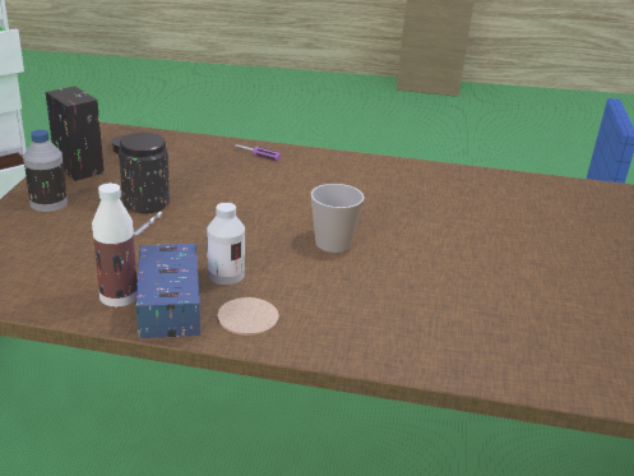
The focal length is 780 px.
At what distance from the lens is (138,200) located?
1.414m

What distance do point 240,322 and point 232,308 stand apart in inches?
1.49

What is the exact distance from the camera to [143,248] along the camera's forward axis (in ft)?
3.990

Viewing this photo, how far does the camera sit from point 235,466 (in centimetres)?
172.6

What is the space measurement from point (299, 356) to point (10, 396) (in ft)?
3.544

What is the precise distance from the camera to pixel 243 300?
47.40 inches

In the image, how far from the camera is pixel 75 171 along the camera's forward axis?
1522mm

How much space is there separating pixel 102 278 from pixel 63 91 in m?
0.534

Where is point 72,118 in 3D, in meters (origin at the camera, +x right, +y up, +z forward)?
(-0.466, 0.228, 1.469)

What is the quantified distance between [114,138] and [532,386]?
1.036 metres

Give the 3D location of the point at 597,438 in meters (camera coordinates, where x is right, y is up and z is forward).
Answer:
(0.671, -0.480, 1.882)

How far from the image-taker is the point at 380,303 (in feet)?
4.031

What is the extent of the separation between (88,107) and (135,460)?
785 mm

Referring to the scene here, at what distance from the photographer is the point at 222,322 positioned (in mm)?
1152

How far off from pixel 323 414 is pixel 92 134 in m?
0.865

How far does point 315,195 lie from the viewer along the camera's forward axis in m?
1.354

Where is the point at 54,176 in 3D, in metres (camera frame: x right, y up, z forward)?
(-0.475, 0.111, 1.393)

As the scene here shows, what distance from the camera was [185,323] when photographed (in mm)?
1112
